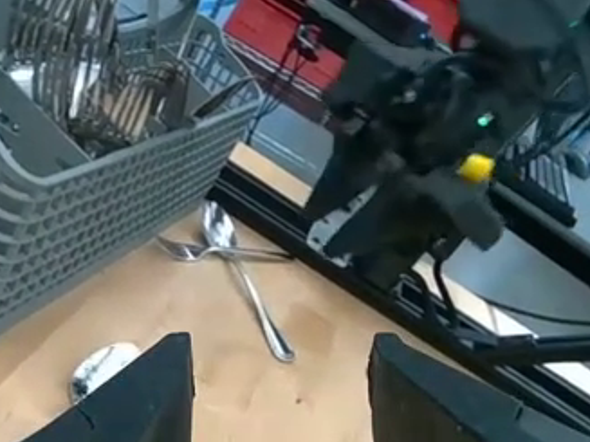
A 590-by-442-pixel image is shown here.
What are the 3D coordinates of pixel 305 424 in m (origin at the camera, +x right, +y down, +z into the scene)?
(0.007, 0.154, 0.436)

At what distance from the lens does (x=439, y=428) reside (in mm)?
77

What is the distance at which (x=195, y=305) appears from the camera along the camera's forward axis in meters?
0.48

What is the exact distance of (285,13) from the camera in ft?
7.66

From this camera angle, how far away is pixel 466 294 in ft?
2.51

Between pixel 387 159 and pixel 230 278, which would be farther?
pixel 230 278

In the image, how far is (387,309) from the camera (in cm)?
62.3

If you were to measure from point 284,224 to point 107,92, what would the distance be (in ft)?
0.91

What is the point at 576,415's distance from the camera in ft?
2.11

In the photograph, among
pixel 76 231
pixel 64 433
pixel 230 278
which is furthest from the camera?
pixel 230 278

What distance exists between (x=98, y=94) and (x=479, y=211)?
0.26 meters

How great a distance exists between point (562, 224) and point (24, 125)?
90.6 cm

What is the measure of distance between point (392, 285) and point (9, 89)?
1.391 ft

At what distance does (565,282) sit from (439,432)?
3.325ft

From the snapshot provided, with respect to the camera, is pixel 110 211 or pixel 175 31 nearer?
pixel 110 211

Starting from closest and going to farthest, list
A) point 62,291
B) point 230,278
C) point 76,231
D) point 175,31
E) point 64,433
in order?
1. point 64,433
2. point 76,231
3. point 62,291
4. point 175,31
5. point 230,278

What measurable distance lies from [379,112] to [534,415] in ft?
1.17

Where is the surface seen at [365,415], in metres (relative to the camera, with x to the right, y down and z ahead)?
(0.057, 0.161, 0.481)

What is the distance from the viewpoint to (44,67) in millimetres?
347

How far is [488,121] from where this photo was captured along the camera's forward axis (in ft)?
1.33

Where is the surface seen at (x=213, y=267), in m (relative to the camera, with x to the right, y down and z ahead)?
(-0.075, 0.043, 0.530)

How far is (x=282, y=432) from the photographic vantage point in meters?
0.42

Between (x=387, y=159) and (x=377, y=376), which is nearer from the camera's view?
(x=377, y=376)
